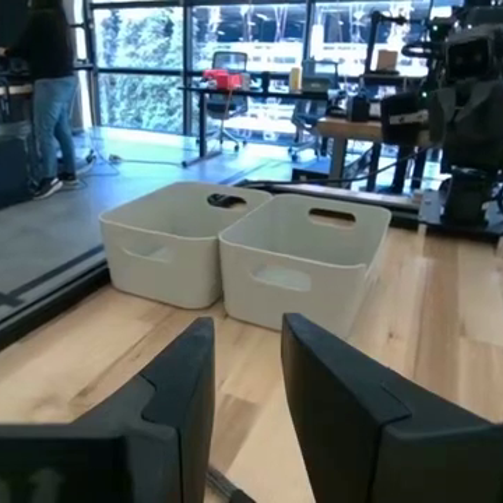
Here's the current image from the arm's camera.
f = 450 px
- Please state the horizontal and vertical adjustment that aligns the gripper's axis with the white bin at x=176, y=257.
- Left: 0.038 meters and down: 0.096 meters
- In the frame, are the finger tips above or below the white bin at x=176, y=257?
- Below
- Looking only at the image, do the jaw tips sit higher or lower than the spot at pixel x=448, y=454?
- Higher
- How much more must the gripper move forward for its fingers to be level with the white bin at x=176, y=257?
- About 0.315 meters
